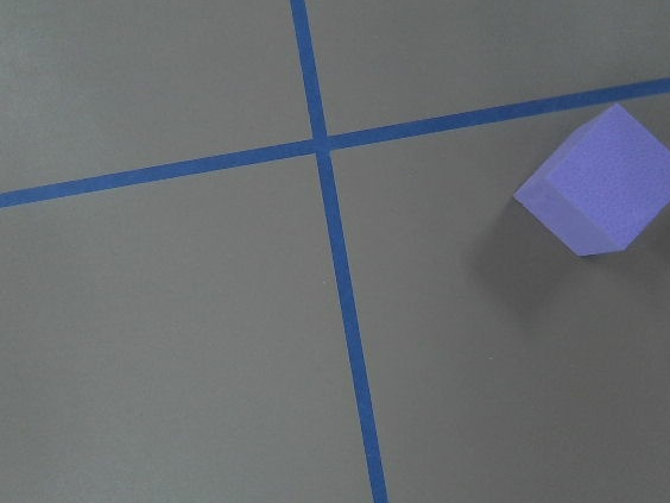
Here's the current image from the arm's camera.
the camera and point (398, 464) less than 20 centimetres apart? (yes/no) No.
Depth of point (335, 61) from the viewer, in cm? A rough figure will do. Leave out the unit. 38
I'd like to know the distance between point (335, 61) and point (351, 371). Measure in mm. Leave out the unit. 212
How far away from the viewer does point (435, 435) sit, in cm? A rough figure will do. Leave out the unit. 37
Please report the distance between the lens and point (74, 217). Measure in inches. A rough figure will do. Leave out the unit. 15
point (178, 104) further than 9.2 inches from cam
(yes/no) Yes.
